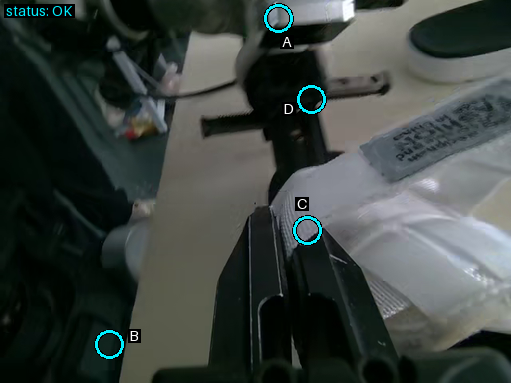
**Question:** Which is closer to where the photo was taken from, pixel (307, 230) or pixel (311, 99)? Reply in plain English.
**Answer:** Pixel (307, 230) is closer.

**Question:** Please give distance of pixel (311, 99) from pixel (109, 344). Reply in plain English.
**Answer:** It comes to 28.7 centimeters.

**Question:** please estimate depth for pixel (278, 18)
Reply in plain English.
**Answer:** Depth: 13.3 centimeters.

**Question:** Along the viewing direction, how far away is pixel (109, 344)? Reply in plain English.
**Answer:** Looks like 29.3 centimeters.

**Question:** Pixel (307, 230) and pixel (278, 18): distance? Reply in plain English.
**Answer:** My estimate is 10.3 centimeters.

